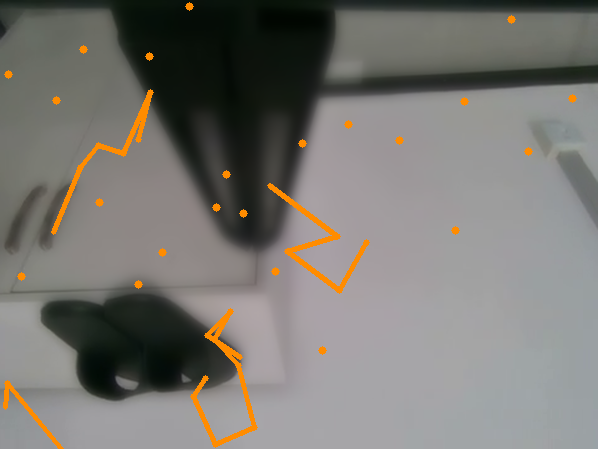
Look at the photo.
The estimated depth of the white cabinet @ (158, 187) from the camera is 17.1 inches.
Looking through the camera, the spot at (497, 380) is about 21.8 inches away.
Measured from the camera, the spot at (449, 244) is 26.7 inches away.
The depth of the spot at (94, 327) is 14.4 inches.
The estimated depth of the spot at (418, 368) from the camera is 22.4 inches.
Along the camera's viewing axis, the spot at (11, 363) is 19.4 inches out.
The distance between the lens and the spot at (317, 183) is 30.4 inches.
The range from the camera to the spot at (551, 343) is 22.7 inches.
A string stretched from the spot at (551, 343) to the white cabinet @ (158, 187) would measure 22.3 inches.
